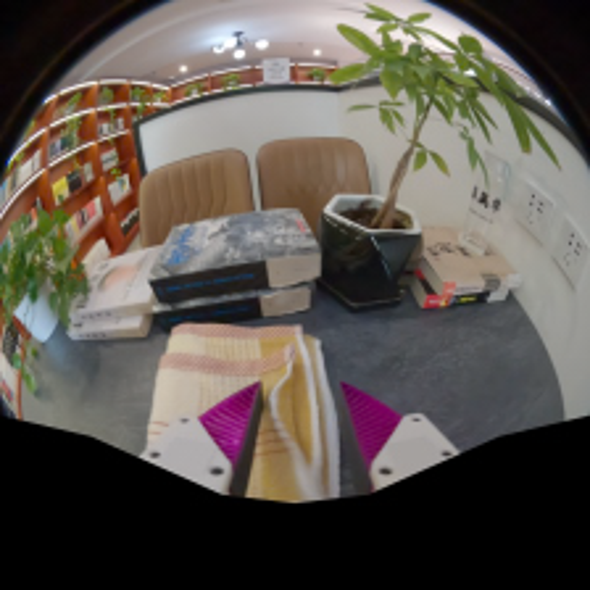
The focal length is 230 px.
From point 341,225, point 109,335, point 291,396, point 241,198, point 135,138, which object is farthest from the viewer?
point 135,138

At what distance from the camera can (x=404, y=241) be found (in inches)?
8.90

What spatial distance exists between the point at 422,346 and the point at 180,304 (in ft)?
1.000

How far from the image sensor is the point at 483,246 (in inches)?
12.25

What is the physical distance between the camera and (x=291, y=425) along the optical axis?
0.589ft

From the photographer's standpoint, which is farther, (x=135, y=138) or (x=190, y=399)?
(x=135, y=138)

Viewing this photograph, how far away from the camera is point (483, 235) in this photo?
11.45 inches

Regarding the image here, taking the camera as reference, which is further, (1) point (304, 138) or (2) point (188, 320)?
(1) point (304, 138)

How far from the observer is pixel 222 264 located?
242 millimetres

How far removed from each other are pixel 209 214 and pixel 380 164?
0.692 m

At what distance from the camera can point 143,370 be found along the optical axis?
0.779ft

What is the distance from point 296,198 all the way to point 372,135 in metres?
0.458

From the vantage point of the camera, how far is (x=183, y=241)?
0.286 meters

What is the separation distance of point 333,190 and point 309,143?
0.674ft

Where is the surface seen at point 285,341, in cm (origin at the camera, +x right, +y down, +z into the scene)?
(-1.1, 5.1, 24.6)

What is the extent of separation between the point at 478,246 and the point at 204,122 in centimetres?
129.0

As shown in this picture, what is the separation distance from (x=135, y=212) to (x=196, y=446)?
3391 mm

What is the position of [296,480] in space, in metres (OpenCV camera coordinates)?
(0.001, 0.150, 0.139)

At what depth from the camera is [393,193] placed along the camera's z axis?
235 millimetres

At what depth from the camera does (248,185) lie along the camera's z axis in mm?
660

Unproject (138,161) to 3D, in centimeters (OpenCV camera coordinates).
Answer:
(-91.1, -76.6, 91.7)

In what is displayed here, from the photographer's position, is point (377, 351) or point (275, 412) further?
point (377, 351)

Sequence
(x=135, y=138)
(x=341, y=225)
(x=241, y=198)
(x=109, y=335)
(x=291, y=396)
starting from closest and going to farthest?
(x=291, y=396) < (x=341, y=225) < (x=109, y=335) < (x=241, y=198) < (x=135, y=138)
